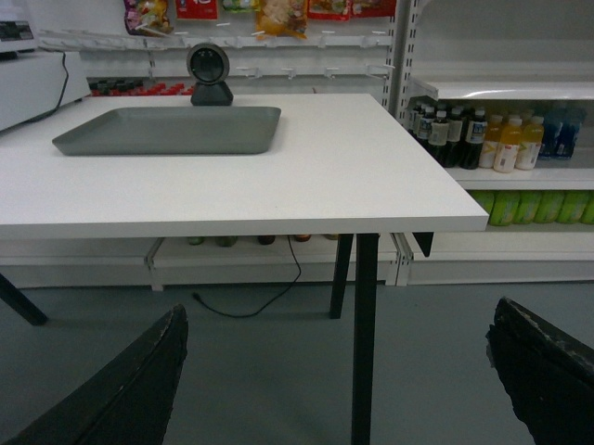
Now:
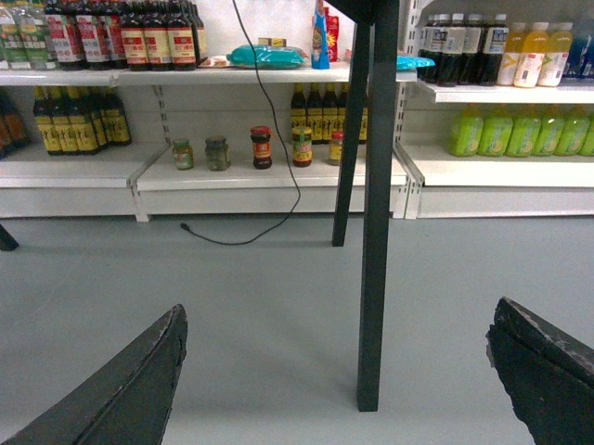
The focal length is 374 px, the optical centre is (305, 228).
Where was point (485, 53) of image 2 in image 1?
[467, 142]
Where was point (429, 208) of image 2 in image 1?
[418, 276]
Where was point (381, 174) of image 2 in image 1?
[366, 317]
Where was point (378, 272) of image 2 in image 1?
[365, 389]
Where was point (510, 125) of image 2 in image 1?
[492, 199]
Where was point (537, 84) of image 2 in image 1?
[515, 167]
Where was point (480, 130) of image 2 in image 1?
hidden
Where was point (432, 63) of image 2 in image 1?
hidden
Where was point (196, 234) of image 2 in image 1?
[206, 305]
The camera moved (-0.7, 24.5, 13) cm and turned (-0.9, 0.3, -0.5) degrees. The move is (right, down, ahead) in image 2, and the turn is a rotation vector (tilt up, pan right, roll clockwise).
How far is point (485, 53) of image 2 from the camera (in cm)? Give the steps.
In image 1: (467, 142)
Lens distortion: small
Corrected for the turn = (467, 142) rotated by (0.9, -0.3, 0.5) degrees = (466, 137)
Shift in y = 137 - 53 = 84 px
Pixels from centre = 137 - 228 = -91 px
Depth = (focal length * move down - pixels from centre * move ahead) / shift = (374 * 24.5 - (-91) * 13) / 84 = (9163 - (-1183)) / 84 = 10346 / 84 = 123.2 cm
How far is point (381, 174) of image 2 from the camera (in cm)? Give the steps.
In image 1: (366, 317)
Lens distortion: small
Corrected for the turn = (366, 317) rotated by (0.9, -0.3, 0.5) degrees = (363, 311)
Shift in y = 311 - 174 = 137 px
Pixels from centre = 311 - 228 = 83 px
Depth = (focal length * move down - pixels from centre * move ahead) / shift = (374 * 24.5 - 83 * 13) / 137 = (9163 - 1079) / 137 = 8084 / 137 = 59.0 cm
